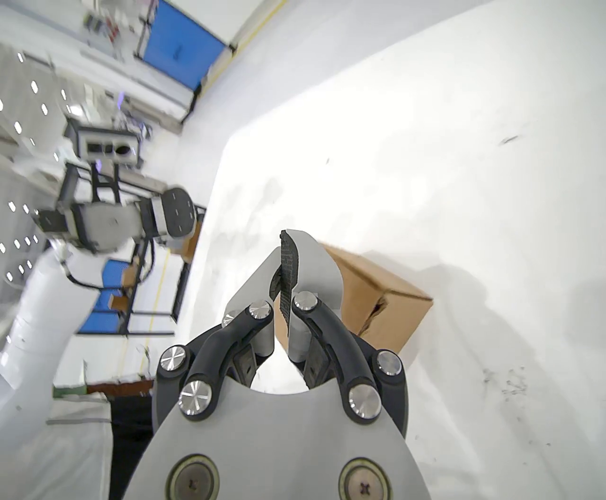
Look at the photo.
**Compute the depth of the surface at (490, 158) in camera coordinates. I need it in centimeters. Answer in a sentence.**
The z-distance from the camera to the surface at (490, 158) is 15.7 cm.

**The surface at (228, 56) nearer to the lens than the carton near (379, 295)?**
No

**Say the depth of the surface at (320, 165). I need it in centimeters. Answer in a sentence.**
The surface at (320, 165) has a depth from the camera of 30.4 cm.

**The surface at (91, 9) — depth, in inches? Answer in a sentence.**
The surface at (91, 9) has a depth from the camera of 101.8 in.

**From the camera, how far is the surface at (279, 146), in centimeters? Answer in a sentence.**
The distance between the lens and the surface at (279, 146) is 39.1 cm.

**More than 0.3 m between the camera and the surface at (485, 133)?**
No

